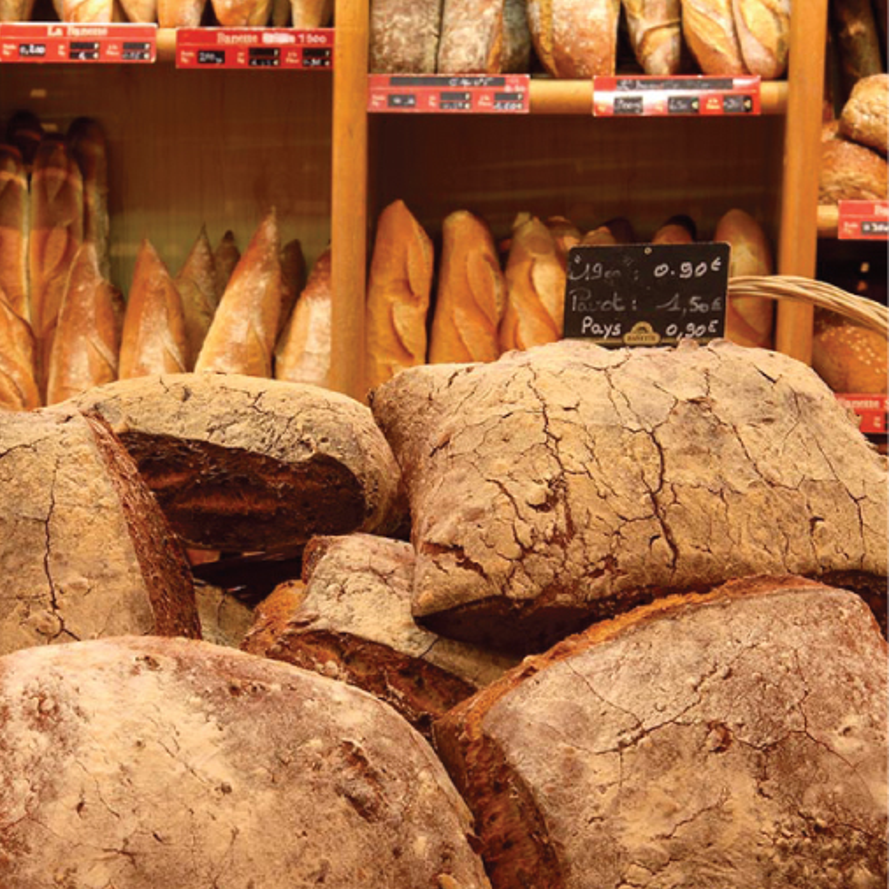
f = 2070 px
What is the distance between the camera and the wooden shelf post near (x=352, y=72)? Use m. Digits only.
3.039
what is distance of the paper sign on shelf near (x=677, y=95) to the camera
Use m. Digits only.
2.999
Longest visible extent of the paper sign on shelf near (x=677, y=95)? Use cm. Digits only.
23.7
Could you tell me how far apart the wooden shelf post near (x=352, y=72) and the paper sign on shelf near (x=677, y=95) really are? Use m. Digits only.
0.474
